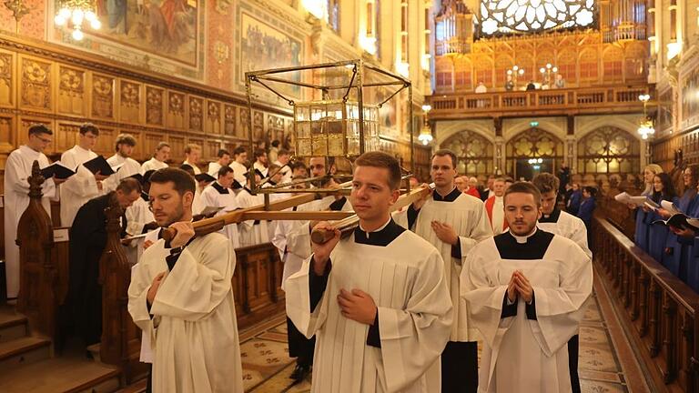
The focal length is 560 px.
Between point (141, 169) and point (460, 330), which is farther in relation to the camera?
point (141, 169)

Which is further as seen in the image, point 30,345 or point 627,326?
point 627,326

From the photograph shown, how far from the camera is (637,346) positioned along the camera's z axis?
5945 mm

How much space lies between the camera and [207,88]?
11.0 meters

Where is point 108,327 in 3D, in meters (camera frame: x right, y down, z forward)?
(-2.12, 1.15, 4.90)

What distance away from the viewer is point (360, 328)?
249 cm

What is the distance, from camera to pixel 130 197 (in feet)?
16.6

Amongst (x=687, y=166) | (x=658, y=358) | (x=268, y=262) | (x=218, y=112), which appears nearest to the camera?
(x=658, y=358)

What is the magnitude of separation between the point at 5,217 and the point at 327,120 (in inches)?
189

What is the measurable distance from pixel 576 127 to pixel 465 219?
76.3ft

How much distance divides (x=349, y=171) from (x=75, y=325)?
9.12 m

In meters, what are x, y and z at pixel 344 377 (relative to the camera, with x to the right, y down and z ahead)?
(-0.02, 0.81, 2.49)

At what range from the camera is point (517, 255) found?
339cm

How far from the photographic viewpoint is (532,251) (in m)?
3.38

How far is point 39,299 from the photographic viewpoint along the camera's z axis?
17.0 feet

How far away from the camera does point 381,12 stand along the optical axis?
22.9 m

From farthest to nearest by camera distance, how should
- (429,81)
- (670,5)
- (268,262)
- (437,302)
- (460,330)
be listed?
(429,81) > (670,5) > (268,262) > (460,330) > (437,302)

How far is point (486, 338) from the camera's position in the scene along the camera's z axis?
3324 millimetres

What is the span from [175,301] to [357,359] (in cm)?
104

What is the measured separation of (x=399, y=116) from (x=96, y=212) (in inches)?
758

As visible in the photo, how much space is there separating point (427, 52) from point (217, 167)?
1999 centimetres

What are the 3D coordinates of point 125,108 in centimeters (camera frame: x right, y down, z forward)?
(-364, -143, 905)

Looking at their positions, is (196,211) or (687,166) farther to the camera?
(196,211)
